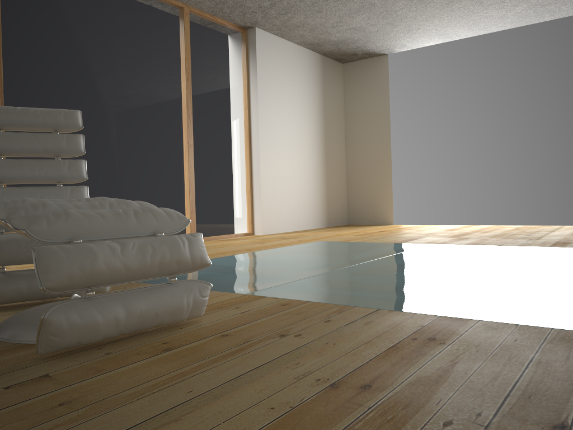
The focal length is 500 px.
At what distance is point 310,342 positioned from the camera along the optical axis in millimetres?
1402

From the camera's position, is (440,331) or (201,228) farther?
(201,228)

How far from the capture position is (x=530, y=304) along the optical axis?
1781mm

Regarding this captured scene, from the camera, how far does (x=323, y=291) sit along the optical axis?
2.16 metres

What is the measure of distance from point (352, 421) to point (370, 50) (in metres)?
6.60

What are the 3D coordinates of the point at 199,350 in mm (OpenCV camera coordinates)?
(-238, 411, 1355)

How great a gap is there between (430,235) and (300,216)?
195 cm

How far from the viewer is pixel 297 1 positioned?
202 inches

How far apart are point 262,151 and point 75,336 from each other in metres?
4.65

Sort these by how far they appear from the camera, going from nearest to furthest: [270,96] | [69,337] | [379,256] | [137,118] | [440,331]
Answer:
[69,337] < [440,331] < [379,256] < [137,118] < [270,96]

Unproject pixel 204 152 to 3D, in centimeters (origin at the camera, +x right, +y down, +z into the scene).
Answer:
(-88, -51, 530)

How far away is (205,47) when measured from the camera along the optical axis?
5.36 m

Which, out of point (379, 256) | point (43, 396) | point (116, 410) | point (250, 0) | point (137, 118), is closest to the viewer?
point (116, 410)

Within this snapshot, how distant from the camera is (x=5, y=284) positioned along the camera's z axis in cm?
199

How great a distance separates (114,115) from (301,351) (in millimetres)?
3651

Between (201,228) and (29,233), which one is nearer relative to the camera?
(29,233)

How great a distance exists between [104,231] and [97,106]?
10.1 feet

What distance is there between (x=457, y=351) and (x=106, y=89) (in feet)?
12.8

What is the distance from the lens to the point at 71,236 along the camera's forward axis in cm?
145

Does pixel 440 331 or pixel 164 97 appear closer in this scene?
pixel 440 331

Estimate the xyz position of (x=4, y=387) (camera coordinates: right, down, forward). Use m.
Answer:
(-0.64, 0.42, 1.12)

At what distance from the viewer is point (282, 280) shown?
2.49 metres

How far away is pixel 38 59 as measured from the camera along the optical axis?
12.6 feet
